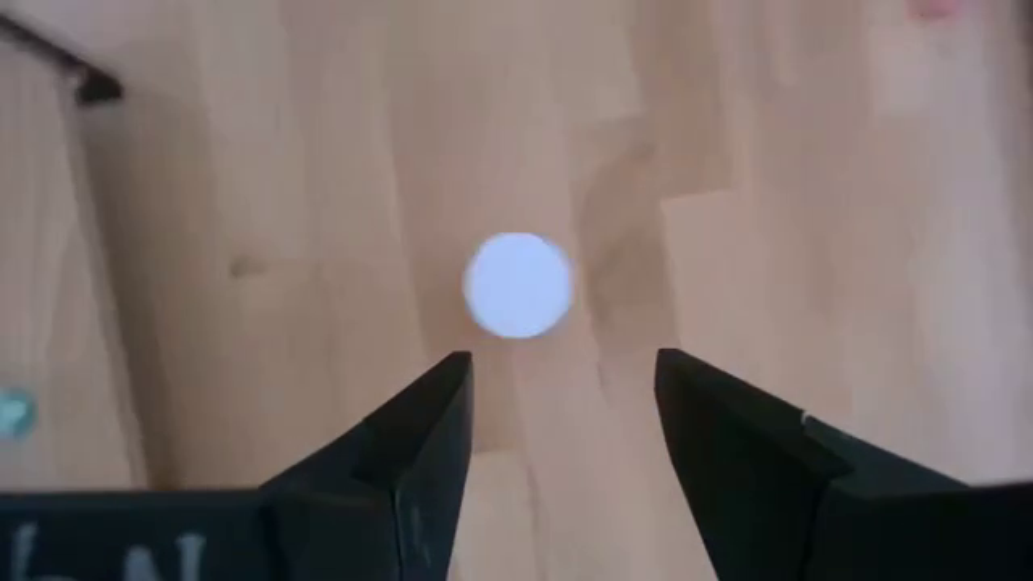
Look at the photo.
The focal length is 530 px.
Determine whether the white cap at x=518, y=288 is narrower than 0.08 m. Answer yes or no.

yes

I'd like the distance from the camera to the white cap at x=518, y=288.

Looks like 21.9 cm.

